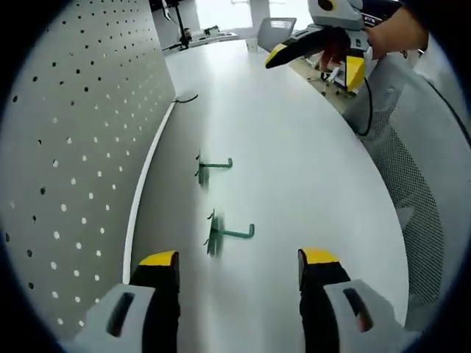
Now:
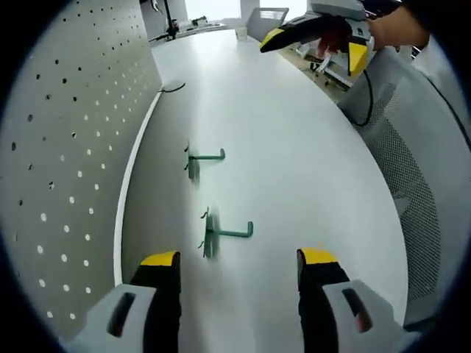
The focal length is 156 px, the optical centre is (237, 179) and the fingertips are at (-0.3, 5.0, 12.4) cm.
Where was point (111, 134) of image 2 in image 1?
[128, 140]
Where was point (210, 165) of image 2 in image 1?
[218, 172]
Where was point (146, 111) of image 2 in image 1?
[160, 121]
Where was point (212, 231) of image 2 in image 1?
[216, 231]
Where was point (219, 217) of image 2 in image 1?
[224, 218]
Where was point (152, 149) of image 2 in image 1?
[165, 158]
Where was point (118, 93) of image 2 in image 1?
[135, 102]
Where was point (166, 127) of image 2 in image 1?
[179, 137]
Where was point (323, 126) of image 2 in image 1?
[327, 137]
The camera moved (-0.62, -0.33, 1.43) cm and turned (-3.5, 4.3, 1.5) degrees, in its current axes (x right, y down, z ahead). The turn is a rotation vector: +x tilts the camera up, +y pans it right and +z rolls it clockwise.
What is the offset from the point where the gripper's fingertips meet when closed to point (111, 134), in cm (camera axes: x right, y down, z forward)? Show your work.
Same point in image 1: (128, 140)
Lens distortion: too large to triangulate
Depth by eye ≈ 13.6 cm
Right of the camera ≈ -15.2 cm
Down from the camera ≈ -5.5 cm
From the fingertips = (right, down, depth) - fingertips = (-15.2, -5.5, 13.6) - (-0.3, 5.0, 12.4) = (-14.9, -10.5, 1.2) cm
Between the fingers? no
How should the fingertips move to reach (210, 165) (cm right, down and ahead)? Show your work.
Same point in image 1: (218, 172)
Lens distortion: small
Without the rotation = (218, 172) rotated by (3.5, -4.3, -1.5) degrees = (206, 163)
Parallax in x = 206 - 210 = -4 px, too small to triangulate
Depth by eye ≈ 17.3 cm
Right of the camera = (x - centre x) × depth / focal length = (210 - 237) × 17.3 / 156 = -3.0 cm
Down from the camera = (y - centre y) × depth / focal length = (165 - 179) × 17.3 / 156 = -1.6 cm
From the fingertips = (right, down, depth) - fingertips = (-3.0, -1.6, 17.3) - (-0.3, 5.0, 12.4) = (-2.7, -6.6, 4.9) cm
Between the fingers? no
